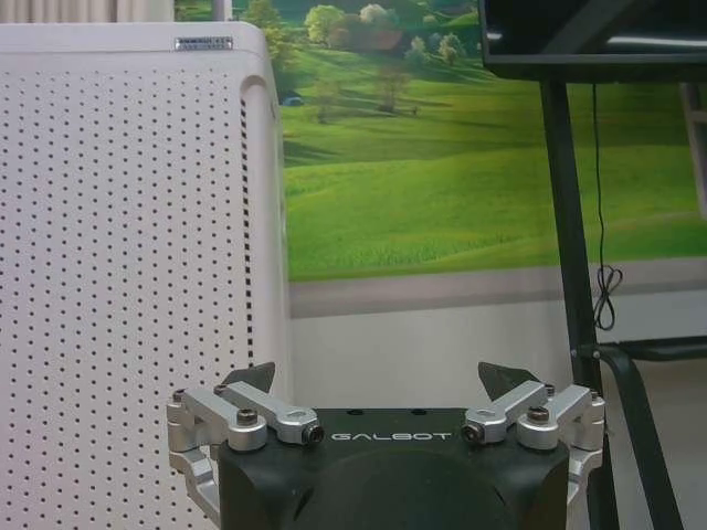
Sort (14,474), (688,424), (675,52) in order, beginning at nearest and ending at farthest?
(14,474) → (675,52) → (688,424)

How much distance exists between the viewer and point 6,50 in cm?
51.6

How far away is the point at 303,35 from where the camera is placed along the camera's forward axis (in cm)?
110.6

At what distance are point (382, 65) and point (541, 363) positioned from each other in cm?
84.4

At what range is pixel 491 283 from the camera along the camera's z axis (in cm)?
106.2

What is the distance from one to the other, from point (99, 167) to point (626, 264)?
45.10 inches

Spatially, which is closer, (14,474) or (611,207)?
(14,474)

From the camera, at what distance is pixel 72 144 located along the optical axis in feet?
1.665

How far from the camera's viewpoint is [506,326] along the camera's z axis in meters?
1.053

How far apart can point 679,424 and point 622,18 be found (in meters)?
0.936

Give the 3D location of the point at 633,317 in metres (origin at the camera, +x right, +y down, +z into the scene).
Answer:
(0.688, 0.112, 1.074)

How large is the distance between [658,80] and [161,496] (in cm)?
118.9

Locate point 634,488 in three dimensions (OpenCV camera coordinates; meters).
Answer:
(0.658, 0.513, 1.023)

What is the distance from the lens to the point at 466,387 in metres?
1.032

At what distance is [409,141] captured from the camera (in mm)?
1090

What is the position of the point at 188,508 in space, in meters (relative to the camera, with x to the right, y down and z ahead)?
(-0.183, 0.257, 0.469)

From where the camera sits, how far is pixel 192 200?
1.674 feet

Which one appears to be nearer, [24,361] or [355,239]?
[24,361]

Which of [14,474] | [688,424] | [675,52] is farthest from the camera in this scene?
[688,424]

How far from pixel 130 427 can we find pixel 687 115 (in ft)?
4.700

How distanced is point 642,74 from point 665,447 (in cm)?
86.2

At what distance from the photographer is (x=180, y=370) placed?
0.486 meters
